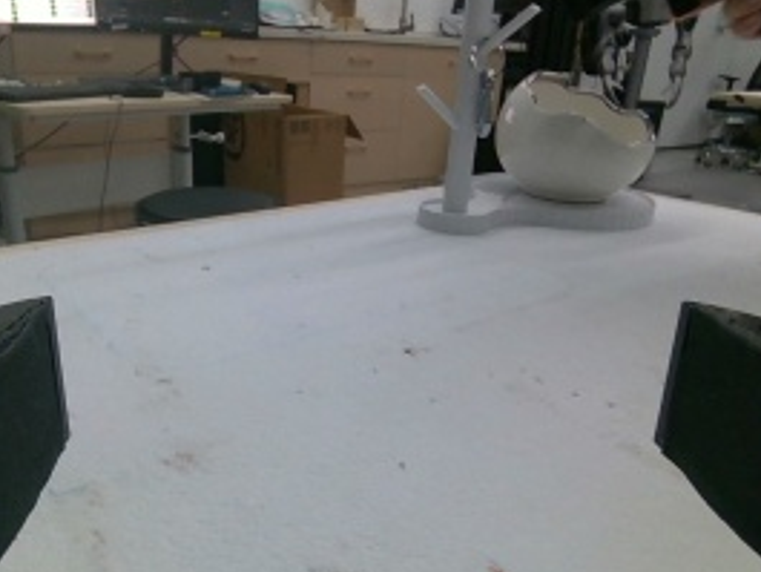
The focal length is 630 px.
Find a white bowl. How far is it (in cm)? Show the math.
Location: (575, 142)
Edges: (504, 114), (635, 177)
Size in pixels = √((635 − 504)² + (177 − 114)²) = 145 px
True size ≈ 12.4 cm
Distance from the camera = focal length × true size / size in pixels = 630 × 12.4 / 145 = 53.9 cm
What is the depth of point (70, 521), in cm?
18.8
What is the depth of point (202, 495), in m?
0.202
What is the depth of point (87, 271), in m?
0.386
